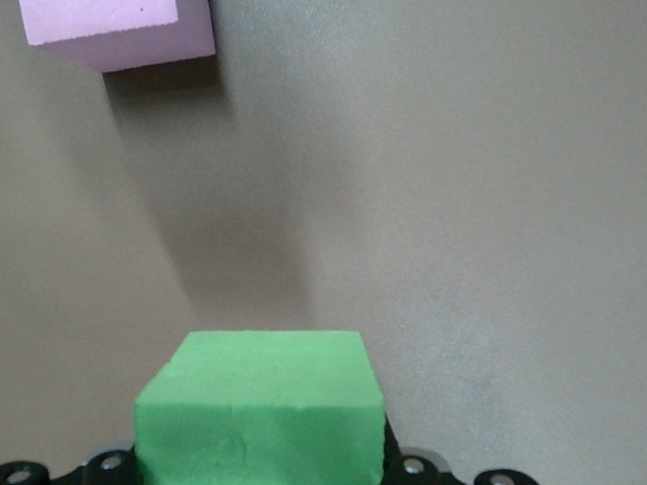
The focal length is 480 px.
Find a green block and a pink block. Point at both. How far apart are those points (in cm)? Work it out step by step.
Green block: at (258, 425), depth ≈ 10.7 cm
Pink block: at (108, 14), depth ≈ 17.8 cm
Gap in the image plane ≈ 14.4 cm
Depth gap = 17.8 - 10.7 = 7.1 cm
Straight-line distance = √(gap in the image plane² + depth gap²) = √(14.4² + 7.1²) = 16.1 cm
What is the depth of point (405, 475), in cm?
11.0
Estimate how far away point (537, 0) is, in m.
0.218
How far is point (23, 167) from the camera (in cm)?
24.9
